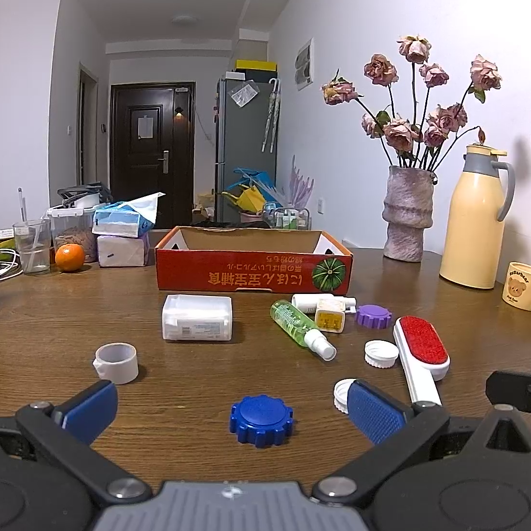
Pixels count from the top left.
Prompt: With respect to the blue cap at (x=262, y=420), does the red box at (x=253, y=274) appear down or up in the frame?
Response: up

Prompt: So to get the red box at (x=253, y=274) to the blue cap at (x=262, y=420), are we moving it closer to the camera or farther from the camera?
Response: closer

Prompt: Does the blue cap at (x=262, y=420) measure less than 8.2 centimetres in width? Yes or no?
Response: Yes

